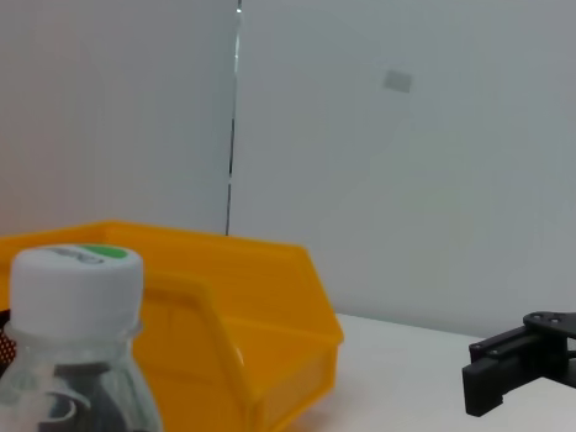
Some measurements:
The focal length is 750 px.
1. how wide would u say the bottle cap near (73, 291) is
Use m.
0.031
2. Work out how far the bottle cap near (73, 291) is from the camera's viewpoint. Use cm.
17.4
